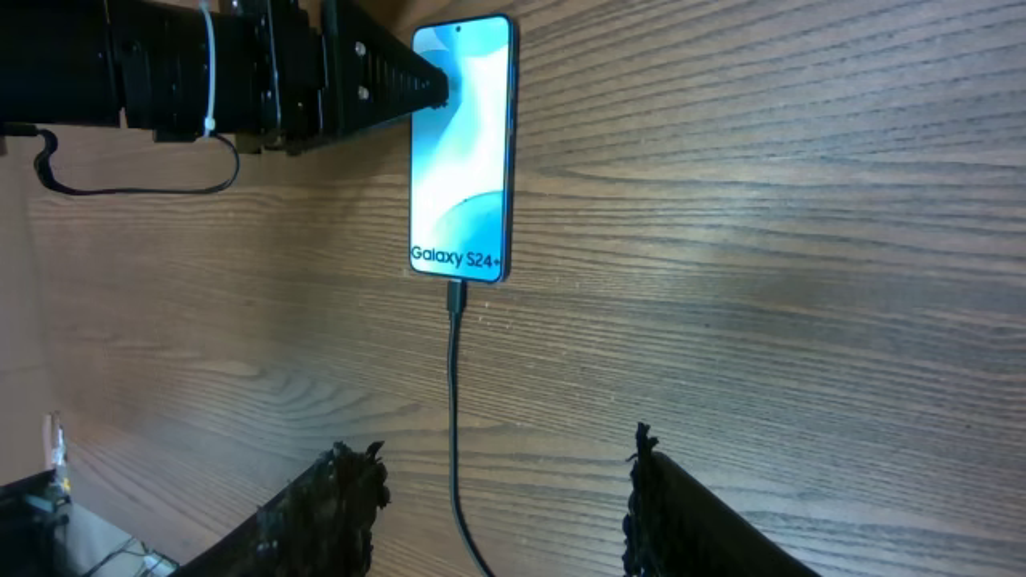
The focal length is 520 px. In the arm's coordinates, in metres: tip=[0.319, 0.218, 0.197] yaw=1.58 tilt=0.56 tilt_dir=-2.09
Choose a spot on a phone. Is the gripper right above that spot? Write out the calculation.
Phone: pixel (460, 135)
Spot straight below the gripper: (695, 299)
Offset right in the image ≈ -0.144 m
Offset up in the image ≈ 0.090 m
Image right, in the arm's axes = (cos(yaw), sin(yaw)) = (cos(1.58), sin(1.58)) = (-0.009, 1.000)
Image up, in the arm's axes = (-sin(yaw), cos(yaw)) = (-1.000, -0.009)
Move = offset right × image right + offset up × image up = -0.144 × (-0.009, 1.000) + 0.090 × (-1.000, -0.009) = (-0.089, -0.145) m
New position = tip + move = (0.319, 0.218) + (-0.089, -0.145) = (0.230, 0.073) m
Length of the move = √((-0.089)² + (-0.145)²) = 0.170 m
Lined up (within 0.02 m)? 0.170 ≥ 0.02, so no
